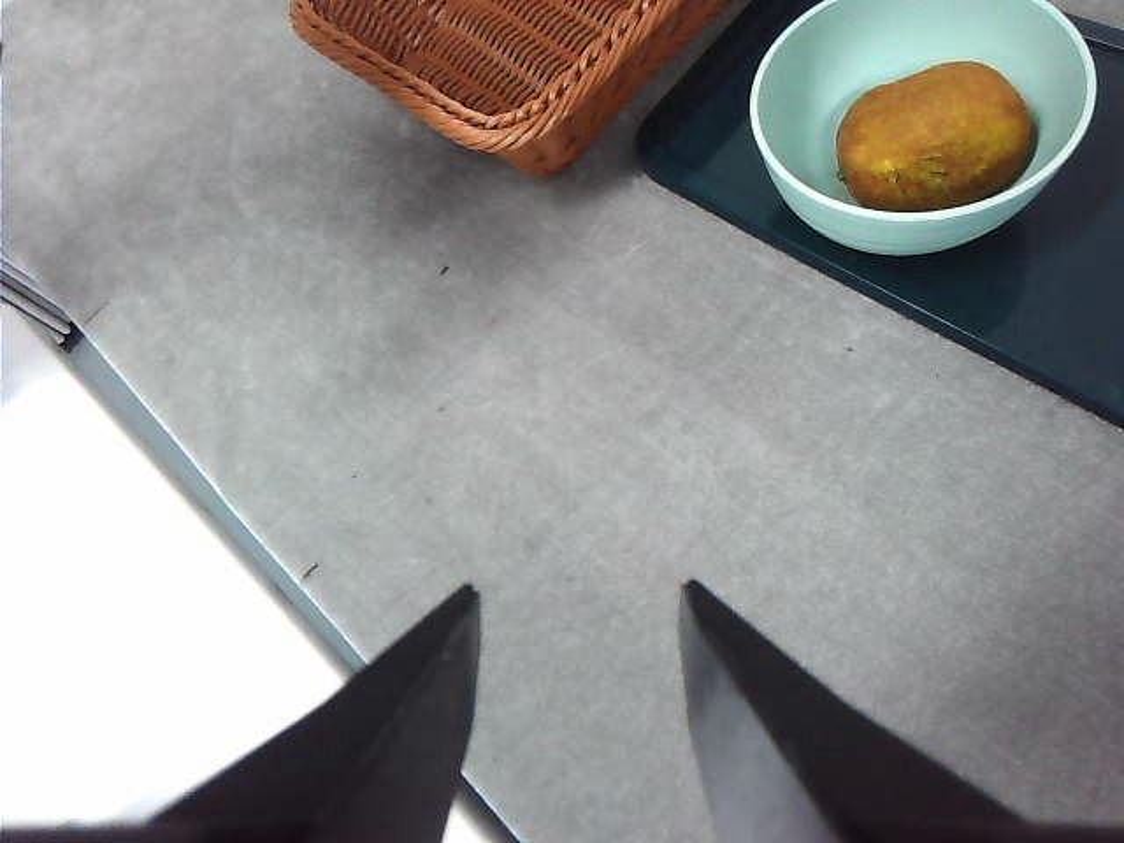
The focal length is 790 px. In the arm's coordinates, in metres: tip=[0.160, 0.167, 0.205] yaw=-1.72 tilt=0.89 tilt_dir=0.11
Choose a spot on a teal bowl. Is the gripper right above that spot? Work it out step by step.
Teal bowl: pixel (826, 79)
Where the gripper would land: (730, 737)
Error right in the picture ≈ 0.067 m
Error up in the picture ≈ 0.259 m
Picture right, in the arm's axes = (cos(yaw), sin(yaw)) = (cos(-1.72), sin(-1.72)) = (-0.149, -0.989)
Picture up, in the arm's axes = (-sin(yaw), cos(yaw)) = (0.989, -0.149)
Move = error right · picture right + error up · picture up = 0.067 · (-0.149, -0.989) + 0.259 · (0.989, -0.149) = (0.246, -0.105) m
Target = tip + move = (0.160, 0.167) + (0.246, -0.105) = (0.406, 0.062) m
Distance to move = √(0.246² + (-0.105)²) = 0.267 m
Lined up (within 0.02 m)? 0.267 ≥ 0.02, so no
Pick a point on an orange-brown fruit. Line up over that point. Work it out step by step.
Orange-brown fruit: pixel (935, 134)
Where the gripper would land: (730, 737)
Error right in the picture ≈ 0.099 m
Error up in the picture ≈ 0.203 m
Picture right, in the arm's axes = (cos(yaw), sin(yaw)) = (cos(-1.72), sin(-1.72)) = (-0.149, -0.989)
Picture up, in the arm's axes = (-sin(yaw), cos(yaw)) = (0.989, -0.149)
Move = error right · picture right + error up · picture up = 0.099 · (-0.149, -0.989) + 0.203 · (0.989, -0.149) = (0.186, -0.128) m
Target = tip + move = (0.160, 0.167) + (0.186, -0.128) = (0.346, 0.039) m
Distance to move = √(0.186² + (-0.128)²) = 0.226 m
Lined up before the move (within 0.02 m)? 0.226 ≥ 0.02, so no
